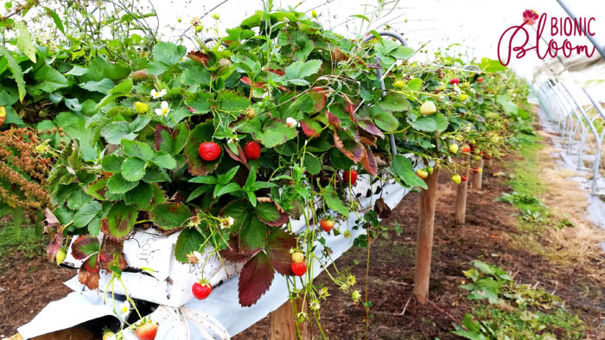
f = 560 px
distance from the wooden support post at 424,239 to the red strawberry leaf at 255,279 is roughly 1.89 m
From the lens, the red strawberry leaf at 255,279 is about 0.89 m away.
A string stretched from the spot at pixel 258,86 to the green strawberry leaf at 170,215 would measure 0.27 m.
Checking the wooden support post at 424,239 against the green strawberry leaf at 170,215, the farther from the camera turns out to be the wooden support post.
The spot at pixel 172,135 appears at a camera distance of 0.87 m.
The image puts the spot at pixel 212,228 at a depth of 0.86 m.
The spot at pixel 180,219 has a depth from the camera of 0.84 m.
